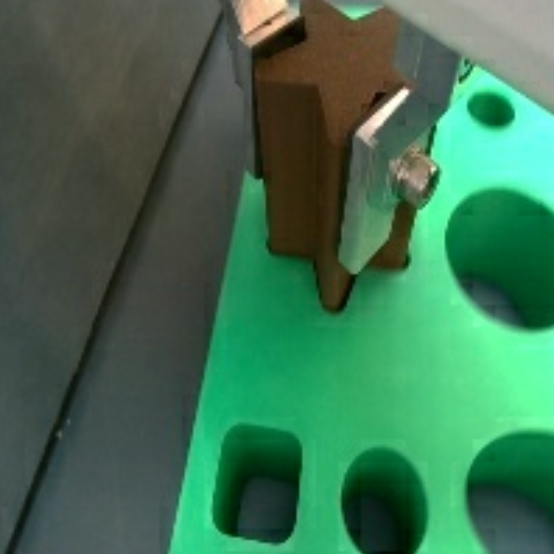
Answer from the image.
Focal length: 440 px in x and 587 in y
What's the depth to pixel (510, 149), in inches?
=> Maybe 7.3 in.
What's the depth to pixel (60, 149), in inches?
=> Maybe 8.7 in.
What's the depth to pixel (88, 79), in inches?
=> Maybe 9.4 in.
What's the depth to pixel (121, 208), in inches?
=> Maybe 9.5 in.
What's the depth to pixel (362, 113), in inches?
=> Maybe 4.7 in.
